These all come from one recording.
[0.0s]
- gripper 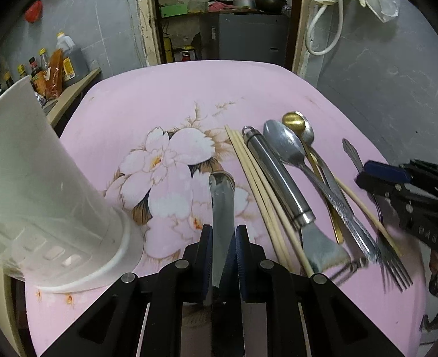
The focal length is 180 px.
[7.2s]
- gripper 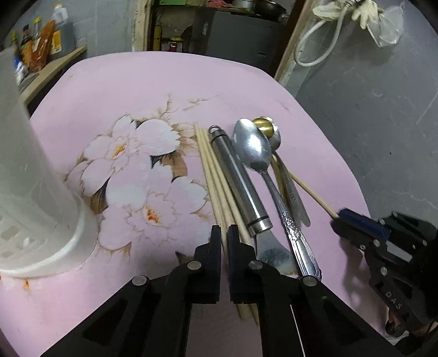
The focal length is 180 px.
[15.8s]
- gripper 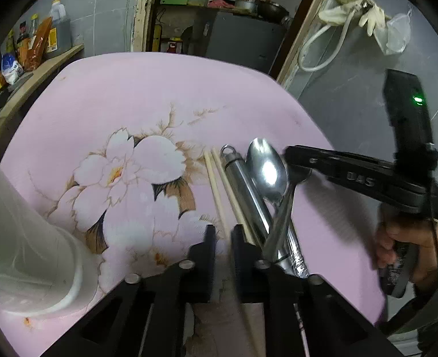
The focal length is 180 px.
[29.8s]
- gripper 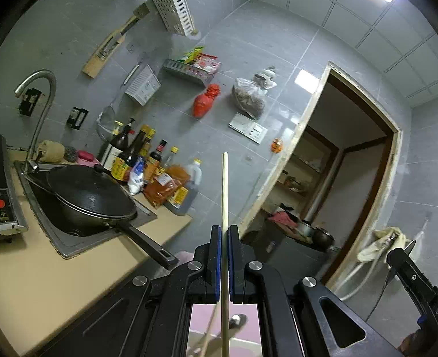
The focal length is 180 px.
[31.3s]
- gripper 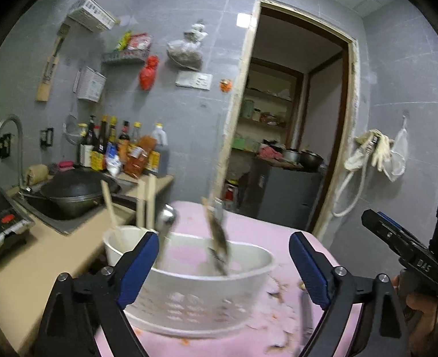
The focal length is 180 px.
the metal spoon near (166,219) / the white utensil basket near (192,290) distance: 9.5 cm
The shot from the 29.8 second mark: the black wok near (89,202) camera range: 33.4 cm
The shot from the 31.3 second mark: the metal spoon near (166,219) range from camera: 20.3 cm
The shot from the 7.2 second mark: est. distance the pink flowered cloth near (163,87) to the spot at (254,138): 15.1 cm
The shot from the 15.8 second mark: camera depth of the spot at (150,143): 14.7 cm
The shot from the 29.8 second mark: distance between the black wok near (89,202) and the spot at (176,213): 43.0 cm
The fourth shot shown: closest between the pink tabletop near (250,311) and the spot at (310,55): the pink tabletop near (250,311)
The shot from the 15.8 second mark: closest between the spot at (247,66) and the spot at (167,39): the spot at (247,66)
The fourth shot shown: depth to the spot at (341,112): 151.9 cm
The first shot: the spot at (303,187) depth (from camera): 14.3 cm
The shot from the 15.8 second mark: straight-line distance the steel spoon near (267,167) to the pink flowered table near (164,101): 13.8 cm
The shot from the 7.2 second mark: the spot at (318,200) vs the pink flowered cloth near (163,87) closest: the spot at (318,200)
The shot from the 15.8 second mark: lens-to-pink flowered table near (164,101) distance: 18.4 cm
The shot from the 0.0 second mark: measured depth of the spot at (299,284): 6.2 cm
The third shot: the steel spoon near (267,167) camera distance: 14.2 cm
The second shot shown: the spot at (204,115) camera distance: 19.7 cm
